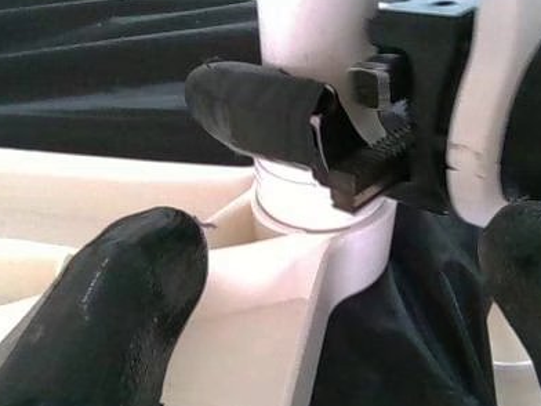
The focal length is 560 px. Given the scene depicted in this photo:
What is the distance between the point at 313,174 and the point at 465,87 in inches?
1.61

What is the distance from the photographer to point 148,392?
2.87 inches

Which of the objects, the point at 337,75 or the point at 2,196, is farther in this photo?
the point at 2,196

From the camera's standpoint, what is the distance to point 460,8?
0.404 ft

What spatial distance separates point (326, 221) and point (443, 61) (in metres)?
0.061

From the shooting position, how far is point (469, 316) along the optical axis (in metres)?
0.186

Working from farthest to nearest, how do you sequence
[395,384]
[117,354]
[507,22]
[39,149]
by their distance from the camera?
[39,149], [395,384], [507,22], [117,354]

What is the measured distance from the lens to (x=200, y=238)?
0.099 m

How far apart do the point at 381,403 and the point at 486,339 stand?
0.045 meters

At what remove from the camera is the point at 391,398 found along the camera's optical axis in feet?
0.525

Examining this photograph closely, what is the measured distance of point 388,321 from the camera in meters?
0.179

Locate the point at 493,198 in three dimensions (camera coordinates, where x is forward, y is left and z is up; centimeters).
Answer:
(12.6, -5.1, 0.1)

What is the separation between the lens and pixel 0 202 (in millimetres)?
215

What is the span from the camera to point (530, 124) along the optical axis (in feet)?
0.372

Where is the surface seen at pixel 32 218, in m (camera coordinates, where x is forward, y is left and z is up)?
(0.208, 0.087, -0.006)

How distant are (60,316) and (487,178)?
9.5 centimetres

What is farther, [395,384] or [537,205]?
[395,384]

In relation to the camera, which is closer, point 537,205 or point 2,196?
point 537,205

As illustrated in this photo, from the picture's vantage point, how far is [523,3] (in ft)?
0.355

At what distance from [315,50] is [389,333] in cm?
9.0

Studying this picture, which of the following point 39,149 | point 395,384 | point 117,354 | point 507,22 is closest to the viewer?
point 117,354

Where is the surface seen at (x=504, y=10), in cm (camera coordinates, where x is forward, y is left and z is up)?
(11.0, -4.7, 3.9)

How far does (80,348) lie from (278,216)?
0.379ft
